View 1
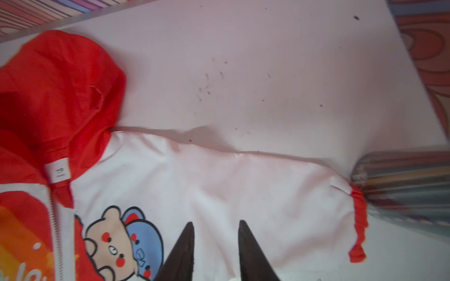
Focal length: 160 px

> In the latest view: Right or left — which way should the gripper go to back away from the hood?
Right
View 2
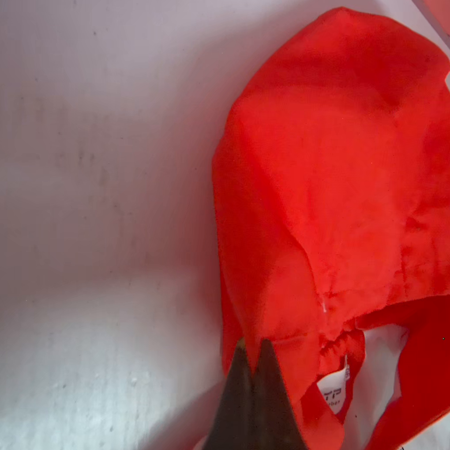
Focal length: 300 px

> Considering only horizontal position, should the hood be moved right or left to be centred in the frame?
Left
